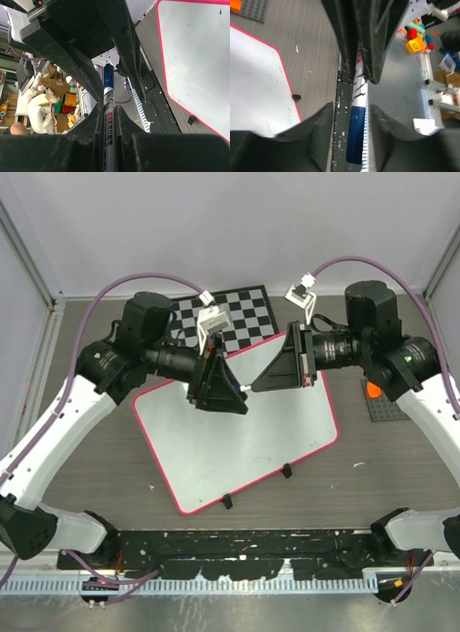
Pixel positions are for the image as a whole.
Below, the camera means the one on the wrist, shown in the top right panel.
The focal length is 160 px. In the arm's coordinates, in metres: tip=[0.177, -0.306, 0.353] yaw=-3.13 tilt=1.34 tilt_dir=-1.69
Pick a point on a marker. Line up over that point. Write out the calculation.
Marker: pixel (358, 93)
Going straight down, the gripper lands at: (291, 139)
Offset right in the picture ≈ -0.014 m, after correcting for the viewing angle (in raw pixels, the point is right of the landing spot)
Offset up in the picture ≈ -0.005 m, after correcting for the viewing angle (in raw pixels, the point is above the landing spot)
Picture right, in the arm's axes = (cos(yaw), sin(yaw)) = (cos(-3.13), sin(-3.13)) = (-1.000, -0.012)
Picture up, in the arm's axes = (-sin(yaw), cos(yaw)) = (0.012, -1.000)
Move = offset right * picture right + offset up * picture up = -0.014 * (-1.000, -0.012) + (-0.005) * (0.012, -1.000) = (0.014, 0.005) m
Goal = tip + move = (0.177, -0.306) + (0.014, 0.005) = (0.191, -0.301) m
Length of the move = sqrt(0.014^2 + 0.005^2) = 0.015 m
Lined up to begin with (within 0.02 m)? 0.015 < 0.02, so yes
